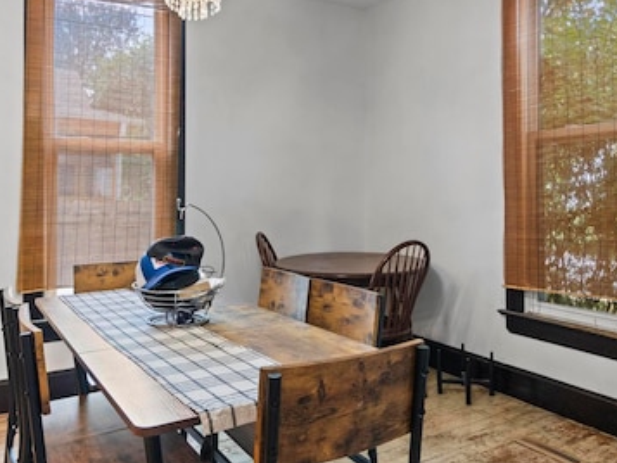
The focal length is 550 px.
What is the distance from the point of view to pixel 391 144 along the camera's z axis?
13.4 feet

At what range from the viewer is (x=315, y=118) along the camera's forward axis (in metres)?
4.12

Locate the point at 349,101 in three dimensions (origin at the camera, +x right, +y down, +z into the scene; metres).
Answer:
(0.33, -1.04, 4.26)

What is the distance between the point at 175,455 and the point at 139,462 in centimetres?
10

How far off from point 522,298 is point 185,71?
2519mm

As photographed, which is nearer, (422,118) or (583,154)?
(583,154)

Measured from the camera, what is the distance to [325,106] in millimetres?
4156

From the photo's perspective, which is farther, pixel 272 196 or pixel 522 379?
pixel 272 196

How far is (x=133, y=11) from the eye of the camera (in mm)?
3311

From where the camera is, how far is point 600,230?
275 cm

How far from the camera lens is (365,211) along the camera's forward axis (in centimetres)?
436

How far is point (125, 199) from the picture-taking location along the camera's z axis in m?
3.37

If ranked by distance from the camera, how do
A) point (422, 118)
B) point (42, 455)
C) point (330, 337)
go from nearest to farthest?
point (42, 455), point (330, 337), point (422, 118)

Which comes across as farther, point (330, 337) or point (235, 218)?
point (235, 218)

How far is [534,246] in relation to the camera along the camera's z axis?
3056 millimetres

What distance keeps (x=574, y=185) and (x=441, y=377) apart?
1.40 m

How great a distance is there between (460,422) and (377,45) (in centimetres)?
277

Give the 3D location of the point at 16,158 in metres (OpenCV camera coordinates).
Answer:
(-1.64, -0.42, 3.06)

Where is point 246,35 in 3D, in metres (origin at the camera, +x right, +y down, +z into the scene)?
(-0.44, -1.38, 3.76)

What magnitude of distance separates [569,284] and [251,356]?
80.2 inches

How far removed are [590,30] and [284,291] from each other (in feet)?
6.75

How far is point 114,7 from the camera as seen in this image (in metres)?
3.25

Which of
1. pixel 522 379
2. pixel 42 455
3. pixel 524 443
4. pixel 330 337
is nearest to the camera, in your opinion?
pixel 42 455
